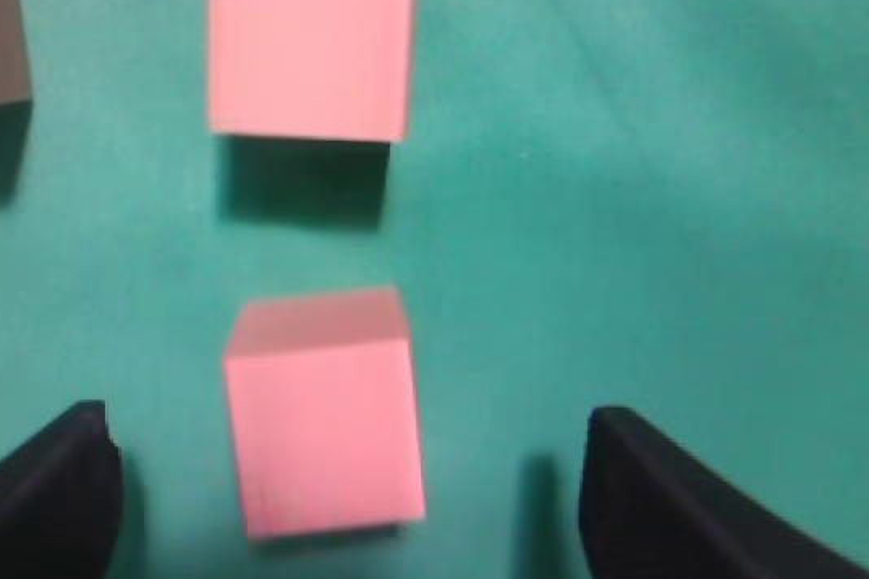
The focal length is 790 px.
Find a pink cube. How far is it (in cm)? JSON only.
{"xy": [321, 364], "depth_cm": 12.0}
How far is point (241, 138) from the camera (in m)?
0.143
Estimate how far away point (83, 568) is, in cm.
10.3
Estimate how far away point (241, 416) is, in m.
0.122
